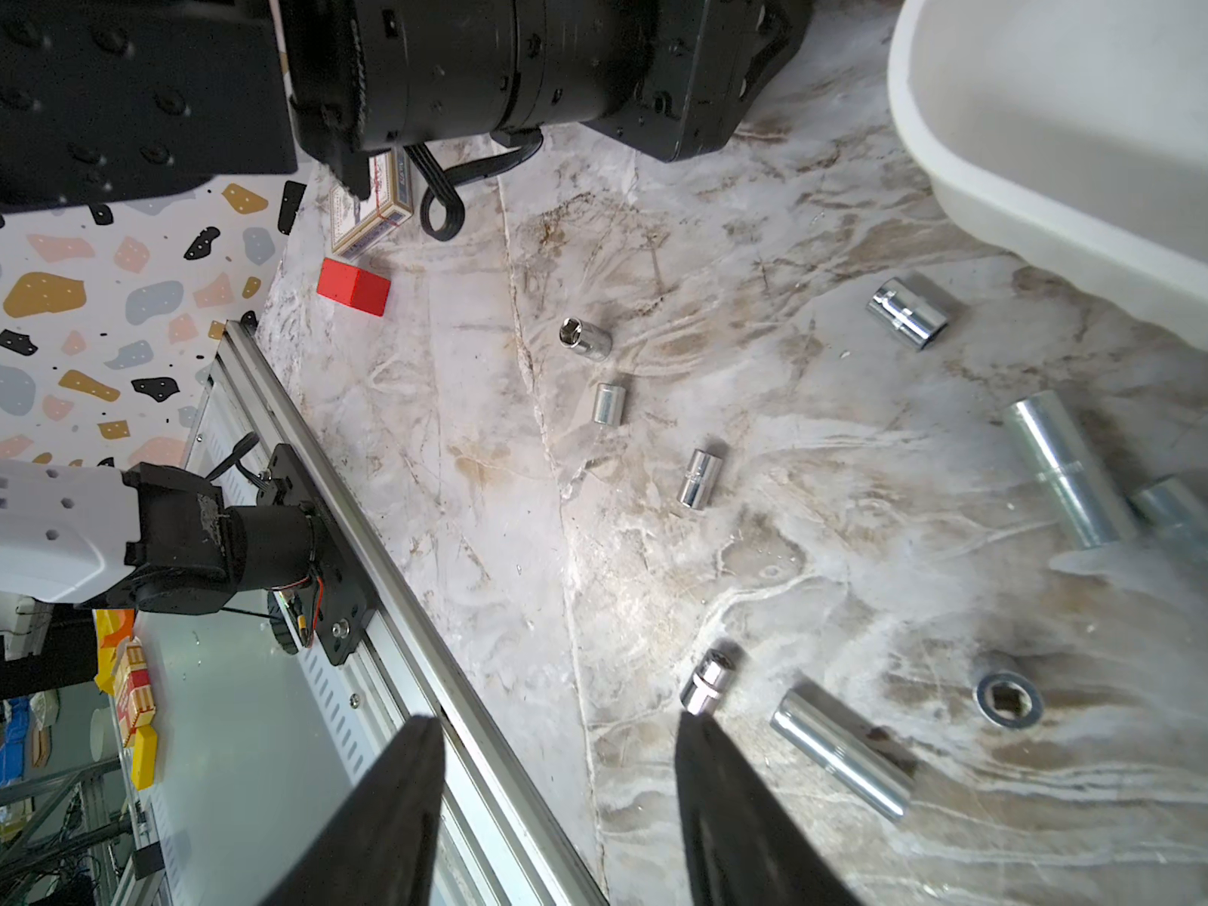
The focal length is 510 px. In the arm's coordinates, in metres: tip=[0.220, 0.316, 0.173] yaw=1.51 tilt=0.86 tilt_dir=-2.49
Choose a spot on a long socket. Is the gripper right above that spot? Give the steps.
Long socket: at (839, 749)
Going straight down, the gripper lands at: (786, 626)
Gap right in the image ≈ 0.019 m
Gap up in the image ≈ -0.038 m
Image right, in the arm's axes = (cos(yaw), sin(yaw)) = (cos(1.51), sin(1.51)) = (0.061, 0.998)
Image up, in the arm's axes = (-sin(yaw), cos(yaw)) = (-0.998, 0.061)
Move = gap right × image right + gap up × image up = 0.019 × (0.061, 0.998) + (-0.038) × (-0.998, 0.061) = (0.039, 0.017) m
New position = tip + move = (0.220, 0.316) + (0.039, 0.017) = (0.259, 0.333) m
Length of the move = √(0.039² + 0.017²) = 0.043 m
Lined up (within 0.02 m)? 0.043 ≥ 0.02, so no
